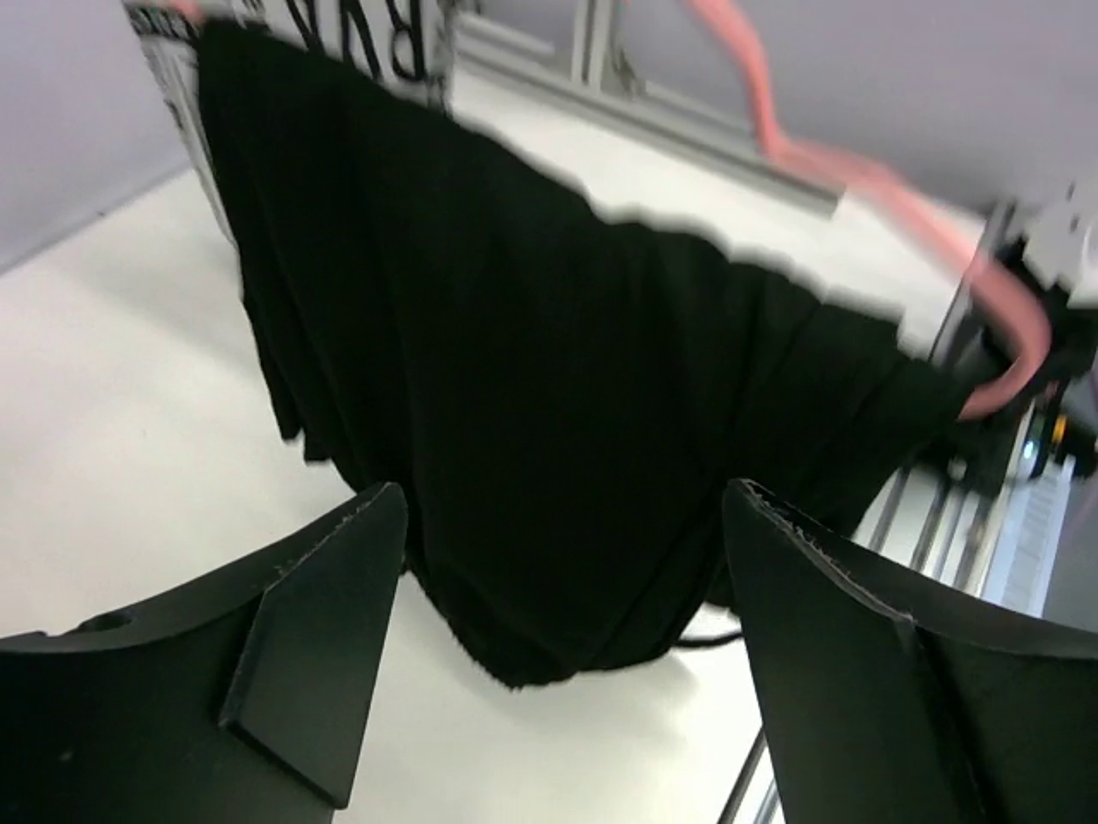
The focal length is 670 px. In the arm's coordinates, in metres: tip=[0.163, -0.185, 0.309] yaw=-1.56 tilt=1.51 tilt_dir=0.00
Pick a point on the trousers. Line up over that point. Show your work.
Trousers: at (567, 414)
Going straight down, the gripper lands at: (543, 753)
Error right in the image ≈ 0.002 m
Error up in the image ≈ 0.044 m
Image right, in the arm's axes = (cos(yaw), sin(yaw)) = (cos(-1.56), sin(-1.56)) = (0.011, -1.000)
Image up, in the arm's axes = (-sin(yaw), cos(yaw)) = (1.000, 0.011)
Move = error right × image right + error up × image up = 0.002 × (0.011, -1.000) + 0.044 × (1.000, 0.011) = (0.044, -0.002) m
Goal = tip + move = (0.163, -0.185) + (0.044, -0.002) = (0.207, -0.187) m
Distance to move = √(0.044² + (-0.002)²) = 0.044 m
Lined up before moving (within 0.02 m)? 0.044 ≥ 0.02, so no
